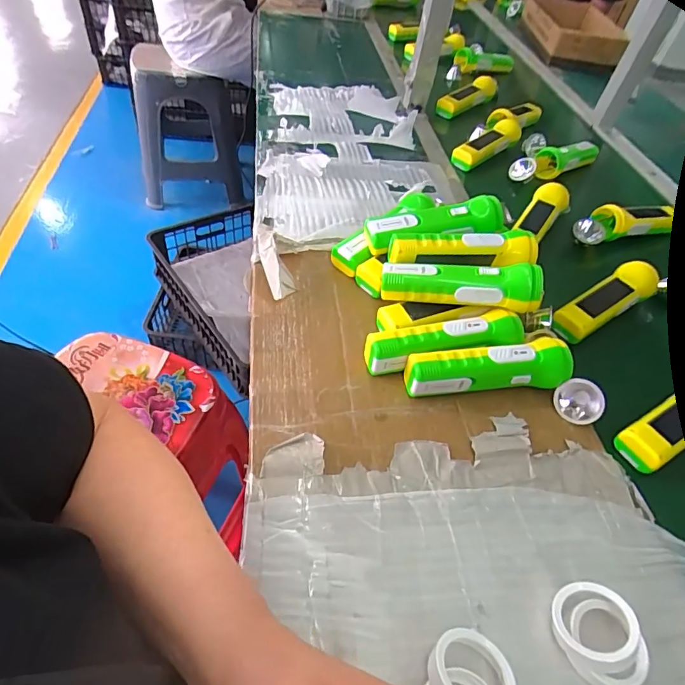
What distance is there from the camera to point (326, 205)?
616 mm

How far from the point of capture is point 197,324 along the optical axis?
1.177m

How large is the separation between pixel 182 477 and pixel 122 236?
1673 millimetres

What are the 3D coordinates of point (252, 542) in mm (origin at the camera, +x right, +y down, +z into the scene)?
(-67, 150, 341)

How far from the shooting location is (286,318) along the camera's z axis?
0.493 m

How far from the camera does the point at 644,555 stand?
13.77 inches

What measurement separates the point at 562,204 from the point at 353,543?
511 mm

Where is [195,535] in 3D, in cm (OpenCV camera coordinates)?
(-8.3, 10.9, 25.7)

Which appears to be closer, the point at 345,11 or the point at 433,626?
the point at 433,626

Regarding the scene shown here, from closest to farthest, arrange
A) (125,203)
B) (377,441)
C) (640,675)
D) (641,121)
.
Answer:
(640,675) < (377,441) < (641,121) < (125,203)

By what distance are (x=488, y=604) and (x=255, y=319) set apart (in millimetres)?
330

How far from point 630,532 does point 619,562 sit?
0.029m

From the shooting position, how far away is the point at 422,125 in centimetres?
76.6

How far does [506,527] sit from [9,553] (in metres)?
0.324

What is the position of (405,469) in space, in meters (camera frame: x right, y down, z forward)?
(0.054, 0.109, 0.392)

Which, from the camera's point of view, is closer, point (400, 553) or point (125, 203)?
point (400, 553)

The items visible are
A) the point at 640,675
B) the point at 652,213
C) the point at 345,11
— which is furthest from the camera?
the point at 345,11

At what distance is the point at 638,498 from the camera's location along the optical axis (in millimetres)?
381

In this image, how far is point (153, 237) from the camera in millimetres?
1195

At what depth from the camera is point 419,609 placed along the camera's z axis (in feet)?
1.057

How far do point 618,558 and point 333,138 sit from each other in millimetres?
649

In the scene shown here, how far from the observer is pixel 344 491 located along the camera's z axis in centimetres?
37.2
